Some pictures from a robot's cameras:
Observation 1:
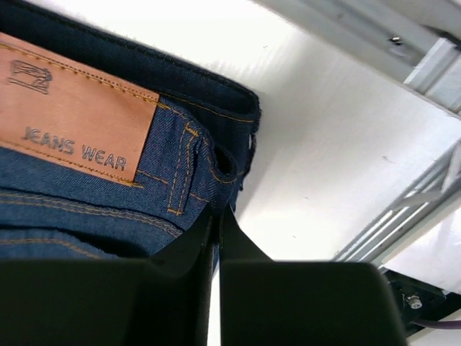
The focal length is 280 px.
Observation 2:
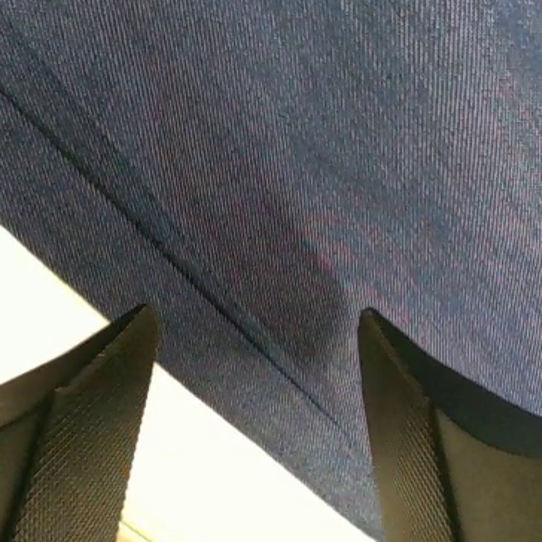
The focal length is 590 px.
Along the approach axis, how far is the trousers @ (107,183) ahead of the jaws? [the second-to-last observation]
27 mm
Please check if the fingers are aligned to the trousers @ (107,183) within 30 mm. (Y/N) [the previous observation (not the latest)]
N
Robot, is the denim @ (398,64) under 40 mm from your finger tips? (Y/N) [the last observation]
N
